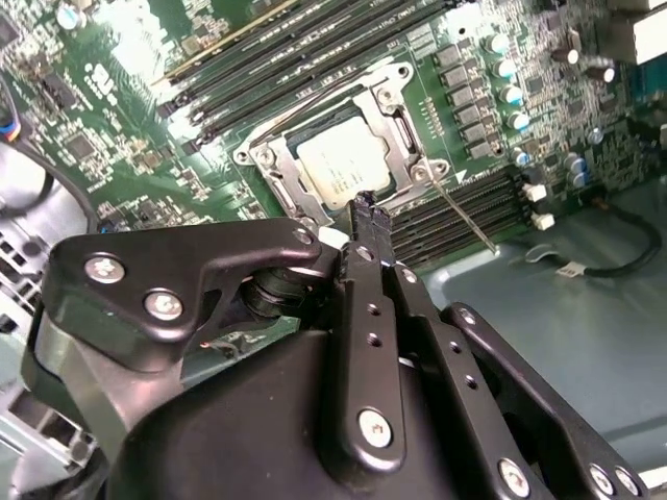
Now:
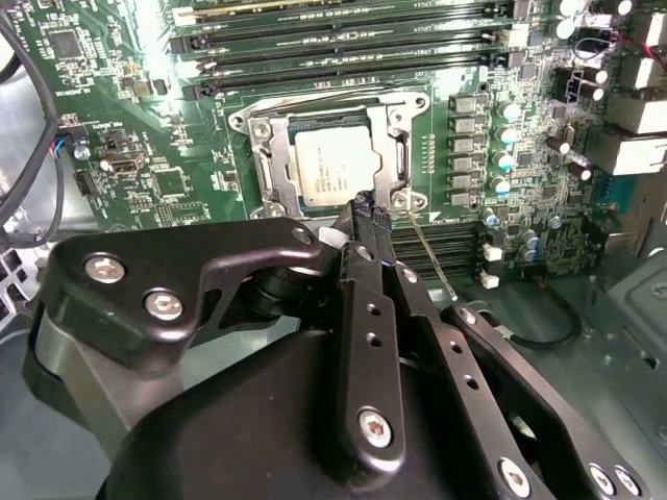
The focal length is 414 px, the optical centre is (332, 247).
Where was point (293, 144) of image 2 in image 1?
[297, 158]
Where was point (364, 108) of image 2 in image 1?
[350, 99]
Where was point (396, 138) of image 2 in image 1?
[393, 115]
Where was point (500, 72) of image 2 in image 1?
[474, 8]
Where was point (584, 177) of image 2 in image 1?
[607, 78]
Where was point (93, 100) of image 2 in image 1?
[117, 185]
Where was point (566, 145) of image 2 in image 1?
[574, 52]
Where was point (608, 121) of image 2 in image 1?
[613, 9]
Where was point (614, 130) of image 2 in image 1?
[623, 16]
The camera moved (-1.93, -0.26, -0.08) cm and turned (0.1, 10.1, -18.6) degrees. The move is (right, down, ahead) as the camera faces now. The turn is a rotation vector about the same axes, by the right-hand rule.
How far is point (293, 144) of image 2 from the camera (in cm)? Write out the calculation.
Match in image 1: (297, 158)
Lens distortion: small
Corrected for the turn = (297, 158) rotated by (-0.1, -10.1, 18.6) degrees = (254, 138)
Disparity in x = 254 - 293 = -39 px
Pixels from centre = 254 - 332 = -78 px
Depth = (focal length × move right - pixels from centre × move ahead) / disparity = (414 × (-1.93) - (-78) × (-0.08)) / (-39) = (-799.02 - 6.24) / (-39) = -805.26 / (-39) = 20.6 cm
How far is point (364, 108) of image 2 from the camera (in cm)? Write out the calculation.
Match in image 1: (350, 99)
Lens distortion: small
Corrected for the turn = (350, 99) rotated by (-0.1, -10.1, 18.6) degrees = (324, 102)
Disparity in x = 324 - 364 = -40 px
Pixels from centre = 324 - 332 = -8 px
Depth = (focal length × move right - pixels from centre × move ahead) / disparity = (414 × (-1.93) - (-8) × (-0.08)) / (-40) = (-799.02 - 0.64) / (-40) = -799.66 / (-40) = 20.0 cm
